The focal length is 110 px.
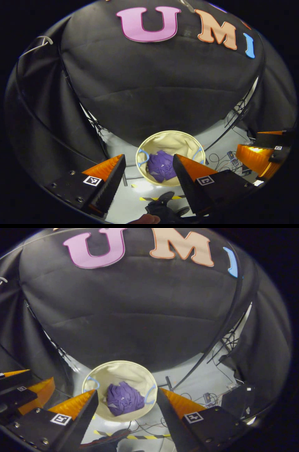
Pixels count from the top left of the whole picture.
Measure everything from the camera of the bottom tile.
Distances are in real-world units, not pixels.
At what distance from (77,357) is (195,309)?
2.810 feet

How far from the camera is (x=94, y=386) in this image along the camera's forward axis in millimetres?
513

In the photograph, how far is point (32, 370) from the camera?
0.36m

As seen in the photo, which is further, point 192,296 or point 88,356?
point 88,356

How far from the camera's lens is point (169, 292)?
0.49 metres

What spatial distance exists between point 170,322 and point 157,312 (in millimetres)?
98

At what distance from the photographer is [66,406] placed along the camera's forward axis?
0.07 metres

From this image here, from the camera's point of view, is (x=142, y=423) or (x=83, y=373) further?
(x=83, y=373)

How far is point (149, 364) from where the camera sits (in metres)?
0.87

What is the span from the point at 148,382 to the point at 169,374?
45.0 centimetres

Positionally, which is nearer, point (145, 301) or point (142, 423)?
point (145, 301)

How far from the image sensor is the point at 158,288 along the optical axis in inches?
18.71

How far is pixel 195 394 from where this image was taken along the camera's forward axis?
2.856 ft

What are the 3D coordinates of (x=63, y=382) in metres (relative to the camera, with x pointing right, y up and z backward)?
(-0.680, -0.393, -0.637)

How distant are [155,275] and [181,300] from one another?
0.19 metres

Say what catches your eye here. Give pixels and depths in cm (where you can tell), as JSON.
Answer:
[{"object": "hamper", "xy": [118, 368], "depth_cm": 60.0}, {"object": "black cloth wall", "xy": [129, 312], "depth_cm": 53.3}, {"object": "clothes", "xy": [124, 399], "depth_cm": 71.9}, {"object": "floor", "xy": [192, 375]}]

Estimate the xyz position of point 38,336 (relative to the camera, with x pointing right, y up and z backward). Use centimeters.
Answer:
(-64.4, 3.9, -40.7)

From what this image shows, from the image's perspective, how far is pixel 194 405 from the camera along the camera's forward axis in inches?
3.81
